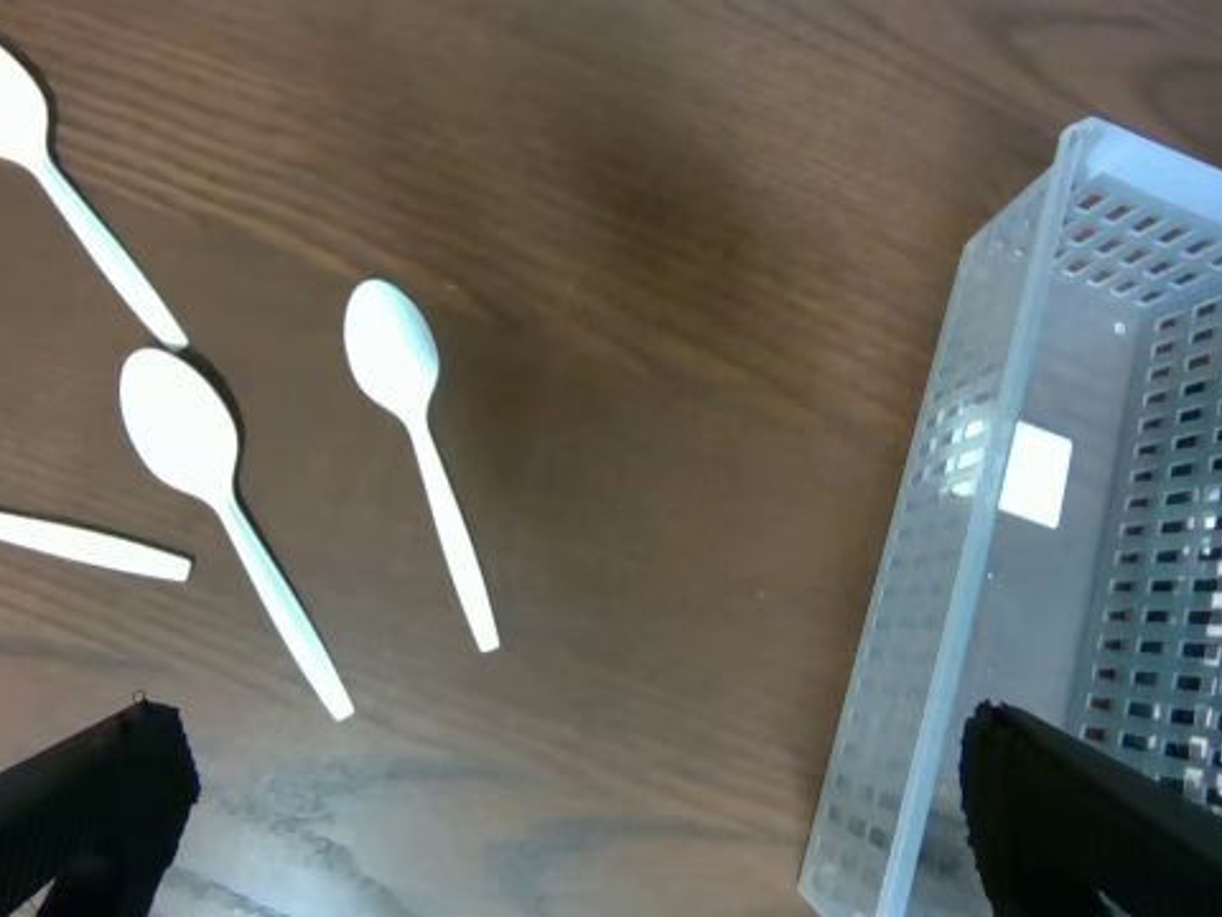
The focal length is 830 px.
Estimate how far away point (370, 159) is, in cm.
37.7
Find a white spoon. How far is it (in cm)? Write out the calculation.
Location: (393, 355)
Opposite edges: (368, 281), (490, 648)
Size in pixels = √((490 - 368)² + (648 - 281)²) = 387 px
Physical size ≈ 16.8 cm
Distance from the camera = focal length × physical size / size in pixels = 830 × 16.8 / 387 = 36.0 cm
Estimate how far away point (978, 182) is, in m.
0.42
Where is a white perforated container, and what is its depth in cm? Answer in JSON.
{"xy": [1088, 597], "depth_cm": 38.3}
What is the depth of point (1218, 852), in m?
0.06
